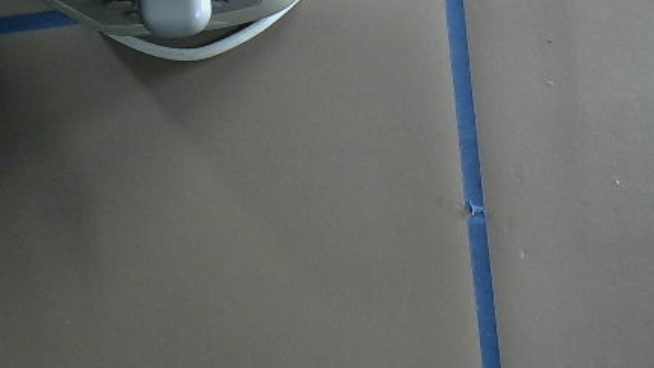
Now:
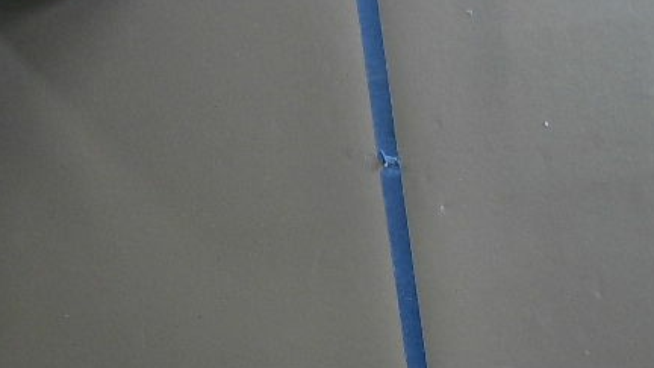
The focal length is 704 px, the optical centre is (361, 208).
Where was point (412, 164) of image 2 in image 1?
[496, 213]
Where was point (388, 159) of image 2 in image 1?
[475, 209]
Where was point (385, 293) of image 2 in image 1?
[467, 328]
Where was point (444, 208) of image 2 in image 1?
[523, 254]
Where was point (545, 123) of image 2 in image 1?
[616, 182]
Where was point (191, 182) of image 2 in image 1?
[300, 222]
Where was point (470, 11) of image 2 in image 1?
[550, 82]
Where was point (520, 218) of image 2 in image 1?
[592, 266]
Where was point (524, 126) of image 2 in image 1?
[597, 184]
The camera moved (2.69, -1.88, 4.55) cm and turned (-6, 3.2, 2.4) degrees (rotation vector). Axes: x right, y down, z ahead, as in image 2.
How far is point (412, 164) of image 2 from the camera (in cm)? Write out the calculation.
Same point in image 1: (496, 213)
Lens distortion: small
With the camera's turn undone = (496, 213) rotated by (6, -3.2, -2.4) degrees = (455, 135)
Parallax in x = 455 - 412 = 43 px
Pixels from centre = 455 - 361 = 94 px
Depth = (focal length * move right - pixels from centre * move ahead) / parallax = (704 * 2.69 - 94 * 4.55) / 43 = (1893.76 - 427.7) / 43 = 1466.06 / 43 = 34.1 cm
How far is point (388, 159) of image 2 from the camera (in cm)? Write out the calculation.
Same point in image 1: (475, 209)
Lens distortion: small
With the camera's turn undone = (475, 209) rotated by (6, -3.2, -2.4) degrees = (434, 131)
Parallax in x = 434 - 388 = 46 px
Pixels from centre = 434 - 361 = 73 px
Depth = (focal length * move right - pixels from centre * move ahead) / parallax = (704 * 2.69 - 73 * 4.55) / 46 = (1893.76 - 332.15) / 46 = 1561.61 / 46 = 33.9 cm
